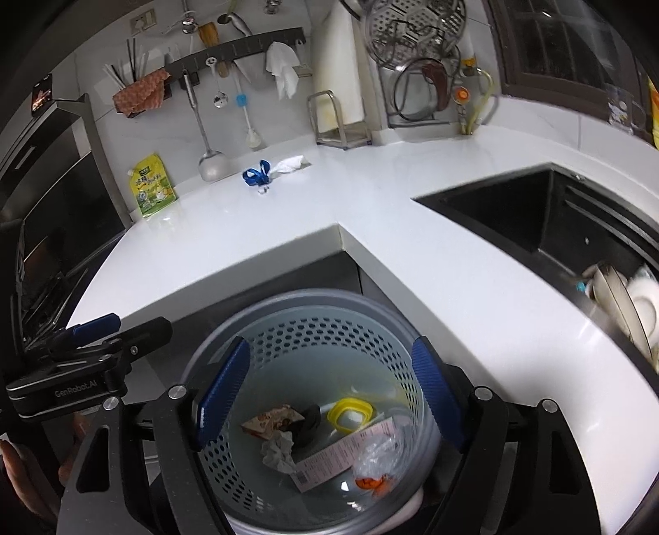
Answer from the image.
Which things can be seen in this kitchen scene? Grey bin with trash, white countertop, black sink with dishes, hanging utensils, yellow-green pouch, blue-handled item, gripper
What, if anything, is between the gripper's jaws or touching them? The open jaws are on either side of the grey perforated bin, but they don't clearly grip anything.
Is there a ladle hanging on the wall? Yes, a metal one
what is distance of the printed slip at pixel (342, 457) to the camera
Reply in plain English. The depth is 0.318 m.
How far away does the snack wrapper at pixel (272, 420) sit from the point where this was shot? Reply in plain English. The depth is 0.301 m.
What is the depth value of pixel (426, 379)? Reply in plain English. About 0.097 m from the camera.
What's the difference between how far the yellow lid at pixel (350, 414) is and how far the crumpled paper at pixel (279, 450) is from the camera? Reply in plain English. Looks like 0.123 m.
